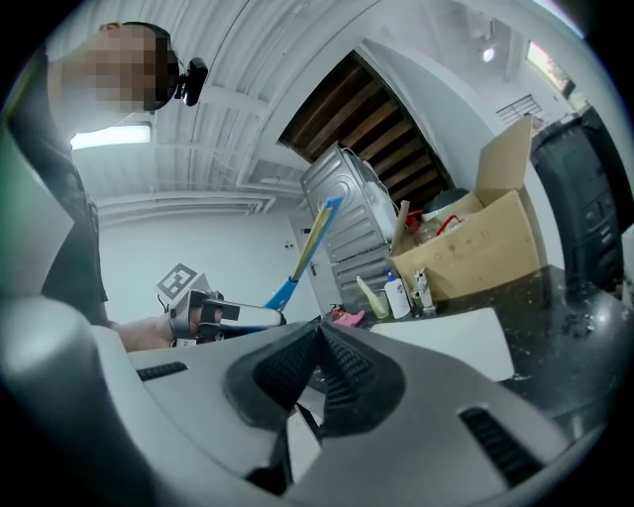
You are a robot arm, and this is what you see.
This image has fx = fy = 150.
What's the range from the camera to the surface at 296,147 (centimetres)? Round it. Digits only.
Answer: 167
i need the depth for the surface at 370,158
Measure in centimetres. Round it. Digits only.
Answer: 167
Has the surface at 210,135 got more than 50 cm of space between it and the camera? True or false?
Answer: True
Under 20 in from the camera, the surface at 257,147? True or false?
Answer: False
